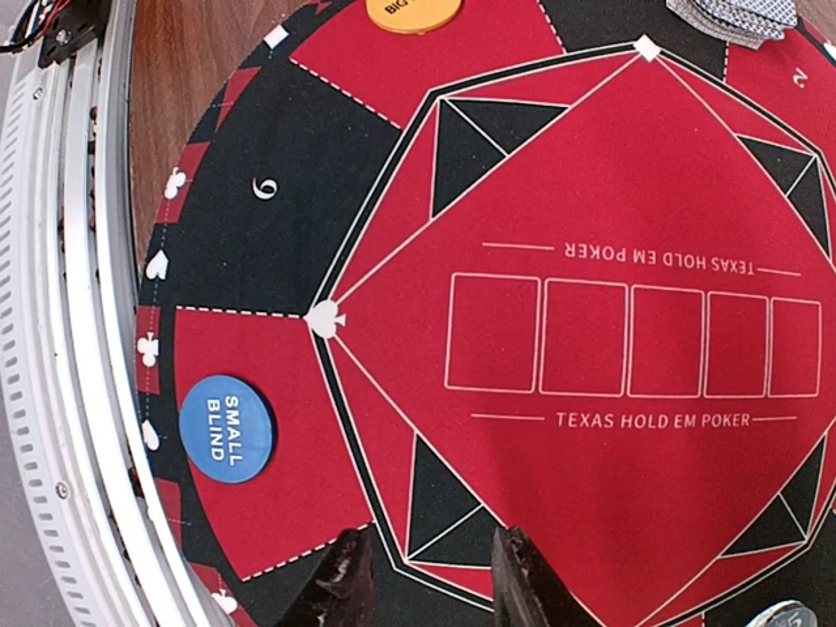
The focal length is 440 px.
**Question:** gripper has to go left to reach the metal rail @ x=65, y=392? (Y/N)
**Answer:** Y.

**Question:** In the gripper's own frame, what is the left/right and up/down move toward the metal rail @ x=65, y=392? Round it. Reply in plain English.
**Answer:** You'd move 20 cm left and 3 cm down.

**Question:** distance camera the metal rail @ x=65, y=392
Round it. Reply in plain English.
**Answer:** 19 cm.

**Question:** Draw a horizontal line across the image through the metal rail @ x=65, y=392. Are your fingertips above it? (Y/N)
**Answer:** N.

